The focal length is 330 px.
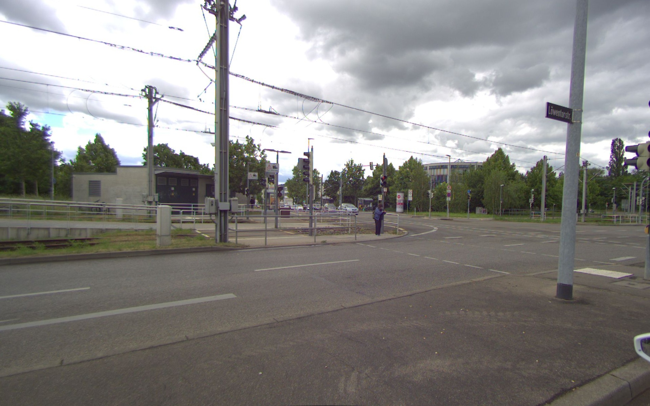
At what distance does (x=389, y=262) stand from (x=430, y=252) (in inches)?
99.6

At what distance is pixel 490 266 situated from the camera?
26.7ft

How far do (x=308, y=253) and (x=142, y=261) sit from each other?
4.11m

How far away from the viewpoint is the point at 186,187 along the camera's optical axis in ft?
100

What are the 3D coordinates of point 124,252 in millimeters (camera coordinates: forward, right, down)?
(8751, -5344, 1192)

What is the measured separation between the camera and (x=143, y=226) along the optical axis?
49.3ft

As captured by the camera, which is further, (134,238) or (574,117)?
(134,238)

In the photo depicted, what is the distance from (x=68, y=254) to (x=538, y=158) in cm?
7790

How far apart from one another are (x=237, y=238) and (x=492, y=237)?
37.1ft

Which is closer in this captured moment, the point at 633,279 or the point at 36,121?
the point at 633,279

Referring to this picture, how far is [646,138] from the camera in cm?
697

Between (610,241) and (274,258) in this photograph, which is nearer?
(274,258)

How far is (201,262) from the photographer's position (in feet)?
26.0

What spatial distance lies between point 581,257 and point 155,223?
12722mm

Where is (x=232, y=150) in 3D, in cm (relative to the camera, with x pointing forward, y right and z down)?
(3081, -882, -494)

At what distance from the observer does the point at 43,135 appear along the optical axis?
26057mm

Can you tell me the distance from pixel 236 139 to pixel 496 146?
183 feet

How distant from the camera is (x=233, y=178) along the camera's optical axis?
30796 mm

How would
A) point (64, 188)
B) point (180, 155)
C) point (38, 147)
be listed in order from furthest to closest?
point (180, 155) → point (64, 188) → point (38, 147)

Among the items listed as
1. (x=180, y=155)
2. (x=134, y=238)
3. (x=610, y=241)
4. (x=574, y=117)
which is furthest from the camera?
(x=180, y=155)

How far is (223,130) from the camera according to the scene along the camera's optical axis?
36.7 ft

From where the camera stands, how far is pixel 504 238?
15009mm

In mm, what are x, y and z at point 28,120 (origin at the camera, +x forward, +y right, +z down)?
(25053, -22454, -6153)
